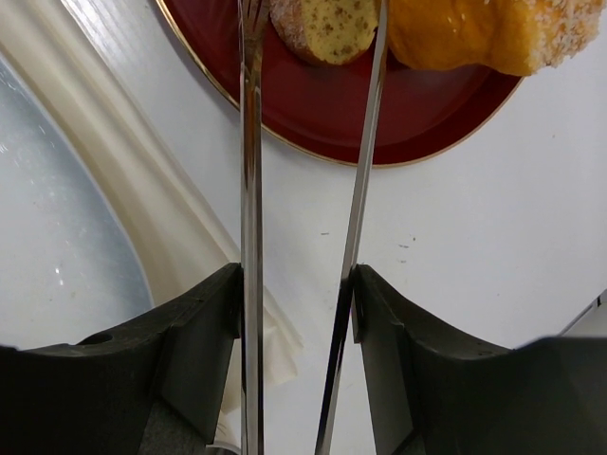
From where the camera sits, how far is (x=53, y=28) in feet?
0.553

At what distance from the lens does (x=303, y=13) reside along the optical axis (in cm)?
19.2

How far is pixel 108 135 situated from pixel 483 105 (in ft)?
0.844

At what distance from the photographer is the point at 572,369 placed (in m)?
0.032

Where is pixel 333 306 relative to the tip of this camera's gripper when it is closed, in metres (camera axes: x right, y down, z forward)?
(0.023, 0.048, 0.155)

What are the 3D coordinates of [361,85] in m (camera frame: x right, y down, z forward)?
(0.033, -0.093, 0.248)

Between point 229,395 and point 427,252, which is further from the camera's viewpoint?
point 427,252

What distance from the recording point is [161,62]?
19.6 centimetres

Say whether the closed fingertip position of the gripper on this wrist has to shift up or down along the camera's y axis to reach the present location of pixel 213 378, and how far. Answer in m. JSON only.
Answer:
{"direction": "down", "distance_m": 0.027}

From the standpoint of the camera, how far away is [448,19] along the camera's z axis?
7.18 inches

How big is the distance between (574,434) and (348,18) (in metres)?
0.209

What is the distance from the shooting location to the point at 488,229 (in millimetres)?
363

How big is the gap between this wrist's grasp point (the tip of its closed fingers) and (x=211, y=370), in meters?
0.053

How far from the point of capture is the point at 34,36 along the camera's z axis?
0.165 m

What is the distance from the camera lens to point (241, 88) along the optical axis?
0.678ft

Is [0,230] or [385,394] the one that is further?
[0,230]

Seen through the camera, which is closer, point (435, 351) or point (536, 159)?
point (435, 351)

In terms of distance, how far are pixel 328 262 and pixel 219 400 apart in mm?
177

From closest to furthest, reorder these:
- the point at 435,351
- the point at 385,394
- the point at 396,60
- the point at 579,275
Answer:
the point at 435,351 → the point at 385,394 → the point at 396,60 → the point at 579,275

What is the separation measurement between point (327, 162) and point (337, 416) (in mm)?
243

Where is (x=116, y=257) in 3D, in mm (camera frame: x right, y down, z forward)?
(-102, 17, 192)

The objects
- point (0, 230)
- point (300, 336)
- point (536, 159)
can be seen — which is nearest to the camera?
point (0, 230)

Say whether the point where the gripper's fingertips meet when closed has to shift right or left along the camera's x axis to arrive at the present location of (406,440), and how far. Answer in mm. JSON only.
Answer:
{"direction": "right", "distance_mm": 25}

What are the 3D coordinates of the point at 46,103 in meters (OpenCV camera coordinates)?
(-0.120, -0.055, 0.166)

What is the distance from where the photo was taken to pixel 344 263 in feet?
0.956

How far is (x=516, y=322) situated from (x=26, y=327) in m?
0.472

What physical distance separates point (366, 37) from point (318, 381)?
0.887ft
